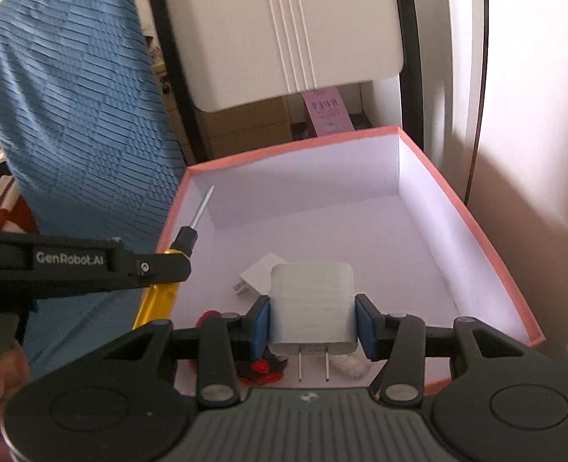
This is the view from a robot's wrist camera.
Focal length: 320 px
Which is nearer in depth, the point at [146, 308] or the point at [505, 85]? -> the point at [146, 308]
Given the point at [418, 217] and the point at [151, 250], return the one farther from the camera. -> the point at [151, 250]
How far back from the lens is the point at [282, 9]? -> 0.323 m
In this picture, how far from the camera is the point at [195, 79]? -> 0.368 m
If I drew a straight line from the point at [505, 85] to the point at [146, 308], how long would it be? -> 0.432 m
Camera distance of the point at [131, 29]? -> 0.314 m
